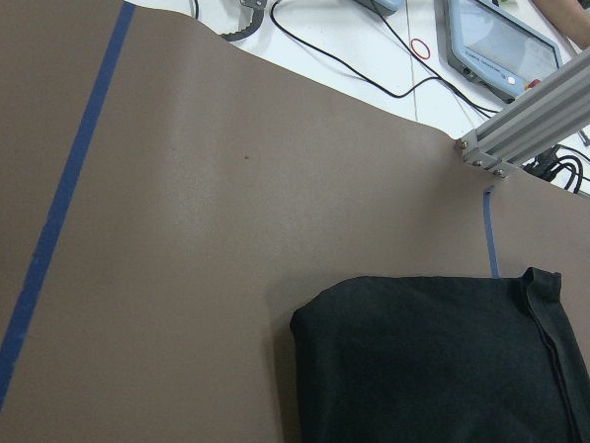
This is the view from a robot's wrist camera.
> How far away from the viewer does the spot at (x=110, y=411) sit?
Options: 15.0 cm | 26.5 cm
26.5 cm
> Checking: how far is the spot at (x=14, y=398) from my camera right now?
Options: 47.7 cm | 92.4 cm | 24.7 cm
24.7 cm
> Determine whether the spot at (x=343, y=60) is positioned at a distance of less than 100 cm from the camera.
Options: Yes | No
Yes
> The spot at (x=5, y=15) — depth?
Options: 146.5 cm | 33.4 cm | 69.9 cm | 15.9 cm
33.4 cm
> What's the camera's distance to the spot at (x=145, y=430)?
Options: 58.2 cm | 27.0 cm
27.0 cm
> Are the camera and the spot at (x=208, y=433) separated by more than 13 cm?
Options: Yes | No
Yes
